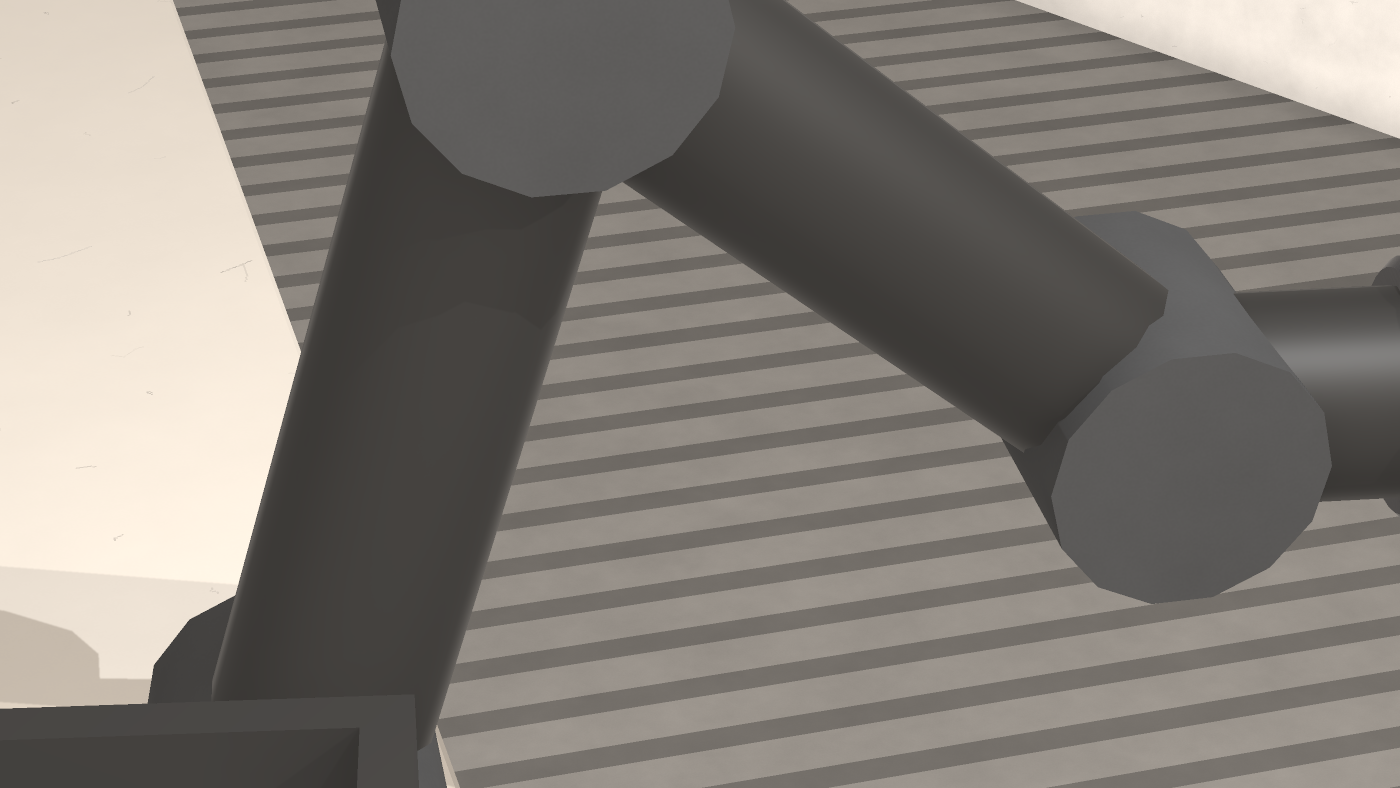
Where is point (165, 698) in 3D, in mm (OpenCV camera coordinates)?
(-142, 81, 837)

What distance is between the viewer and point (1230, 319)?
0.833m

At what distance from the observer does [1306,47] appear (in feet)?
9.405

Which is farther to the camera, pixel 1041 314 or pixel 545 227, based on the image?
pixel 1041 314

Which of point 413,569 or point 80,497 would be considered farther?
point 80,497

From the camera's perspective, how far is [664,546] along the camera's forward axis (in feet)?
7.319

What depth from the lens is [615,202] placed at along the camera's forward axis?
270.7cm

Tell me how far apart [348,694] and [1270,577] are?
4.908ft

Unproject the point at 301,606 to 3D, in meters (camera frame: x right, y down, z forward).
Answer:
(-0.099, 0.053, 0.780)

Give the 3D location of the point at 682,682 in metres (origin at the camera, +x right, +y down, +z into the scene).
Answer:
(-0.012, 0.191, 2.086)

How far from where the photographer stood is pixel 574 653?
2.114 metres

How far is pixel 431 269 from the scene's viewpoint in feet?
2.414

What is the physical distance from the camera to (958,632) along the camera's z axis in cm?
213.9

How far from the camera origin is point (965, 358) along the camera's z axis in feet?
2.627

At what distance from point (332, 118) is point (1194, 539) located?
82.21 inches

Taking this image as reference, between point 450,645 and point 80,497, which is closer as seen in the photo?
point 450,645

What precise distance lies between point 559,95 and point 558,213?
0.136ft

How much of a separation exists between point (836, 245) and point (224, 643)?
7.54 inches

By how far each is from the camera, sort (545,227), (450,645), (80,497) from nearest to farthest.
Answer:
(545,227) → (450,645) → (80,497)

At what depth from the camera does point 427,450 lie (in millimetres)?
757

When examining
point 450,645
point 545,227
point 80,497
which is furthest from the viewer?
point 80,497

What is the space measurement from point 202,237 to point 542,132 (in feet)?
2.074

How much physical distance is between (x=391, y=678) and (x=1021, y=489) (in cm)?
154.4
